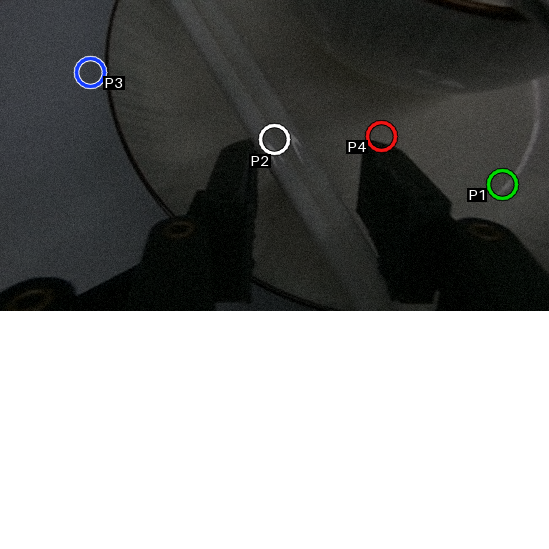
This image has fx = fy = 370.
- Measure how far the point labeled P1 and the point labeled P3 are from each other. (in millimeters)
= 162
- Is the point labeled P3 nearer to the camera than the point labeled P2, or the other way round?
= point labeled P2
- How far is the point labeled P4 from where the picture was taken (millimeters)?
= 134
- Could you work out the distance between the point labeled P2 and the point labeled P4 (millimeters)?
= 56
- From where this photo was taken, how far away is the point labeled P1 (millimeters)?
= 123
